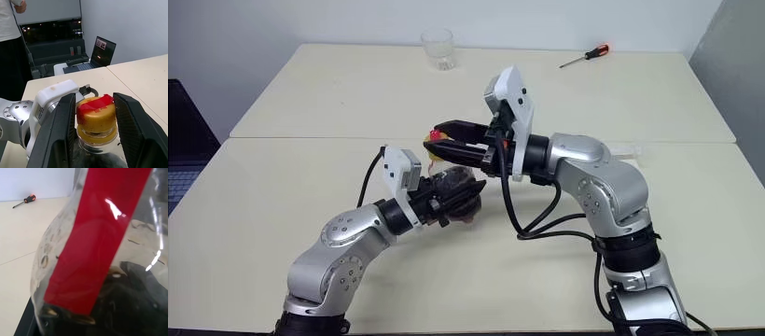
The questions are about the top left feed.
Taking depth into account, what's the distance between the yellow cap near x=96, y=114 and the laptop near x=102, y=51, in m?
Between the yellow cap near x=96, y=114 and the laptop near x=102, y=51, the distance is 0.974 m.
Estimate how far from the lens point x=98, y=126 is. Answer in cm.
The range from the camera to point x=98, y=126 is 9.1 cm.
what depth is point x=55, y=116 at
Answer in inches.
From the viewpoint of this photo, point x=55, y=116 is 2.8 in away.
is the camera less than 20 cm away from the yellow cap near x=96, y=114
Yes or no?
yes
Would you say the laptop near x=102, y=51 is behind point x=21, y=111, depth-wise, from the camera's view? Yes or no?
yes
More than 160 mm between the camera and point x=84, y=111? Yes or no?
no
